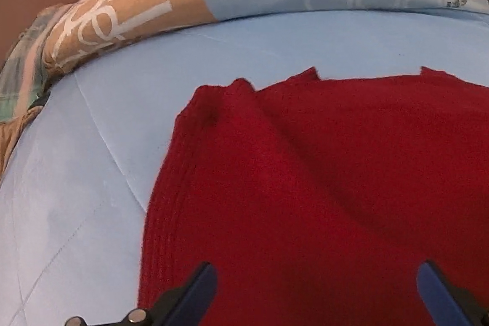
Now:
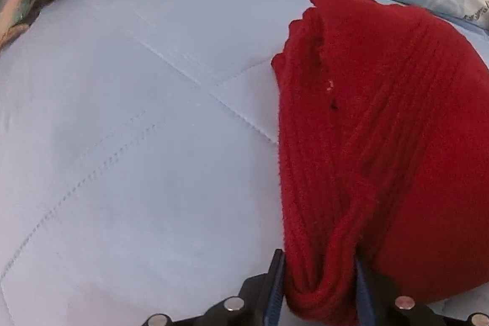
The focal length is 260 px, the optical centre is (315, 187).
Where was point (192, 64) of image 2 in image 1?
[124, 151]
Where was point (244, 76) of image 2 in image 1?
[152, 158]
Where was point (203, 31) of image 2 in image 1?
[140, 113]
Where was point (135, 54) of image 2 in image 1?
[96, 144]
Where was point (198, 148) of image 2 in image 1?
[112, 226]
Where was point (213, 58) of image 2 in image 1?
[139, 142]
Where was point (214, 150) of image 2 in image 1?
[119, 228]
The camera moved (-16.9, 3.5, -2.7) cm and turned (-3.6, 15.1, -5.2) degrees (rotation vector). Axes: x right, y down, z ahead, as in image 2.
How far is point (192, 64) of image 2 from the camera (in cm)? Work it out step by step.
Match in image 1: (124, 151)
Lens distortion: too large to triangulate
Estimated depth ≈ 20.7 cm
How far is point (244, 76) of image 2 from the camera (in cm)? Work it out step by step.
Match in image 1: (152, 158)
Lens distortion: too large to triangulate
Estimated depth ≈ 21.3 cm
